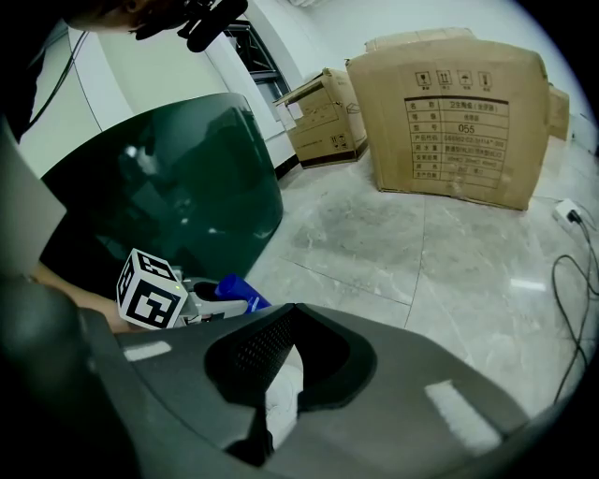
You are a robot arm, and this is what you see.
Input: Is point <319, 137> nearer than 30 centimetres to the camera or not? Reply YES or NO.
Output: NO
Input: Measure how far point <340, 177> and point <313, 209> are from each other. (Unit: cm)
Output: 26.9 centimetres
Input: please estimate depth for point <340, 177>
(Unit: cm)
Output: 69.0 centimetres
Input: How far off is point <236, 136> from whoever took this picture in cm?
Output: 35.2 centimetres
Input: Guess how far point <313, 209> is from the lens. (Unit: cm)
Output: 58.6 centimetres
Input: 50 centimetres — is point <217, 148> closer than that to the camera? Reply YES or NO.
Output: YES
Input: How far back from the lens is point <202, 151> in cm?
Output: 28.4 centimetres
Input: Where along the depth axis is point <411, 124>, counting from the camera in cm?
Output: 25.1 centimetres
